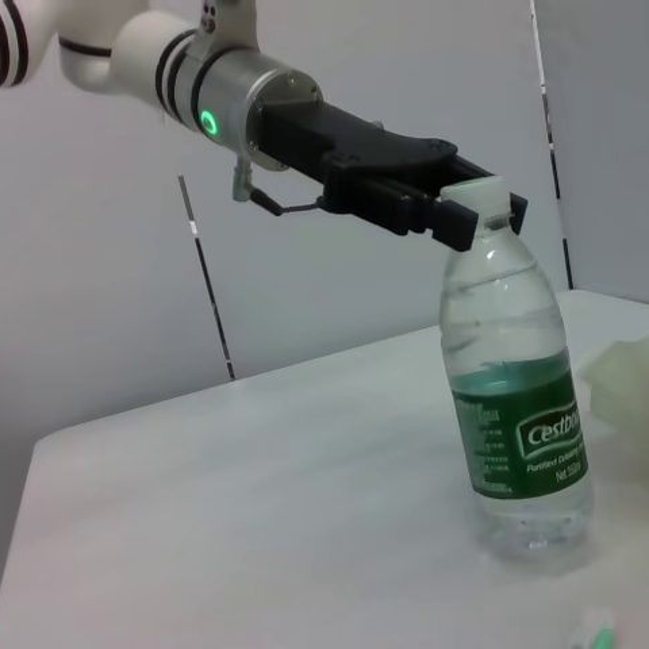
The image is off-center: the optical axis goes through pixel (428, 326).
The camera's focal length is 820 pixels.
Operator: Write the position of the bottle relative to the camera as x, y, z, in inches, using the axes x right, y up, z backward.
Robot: 1.4, 0.1, -15.1
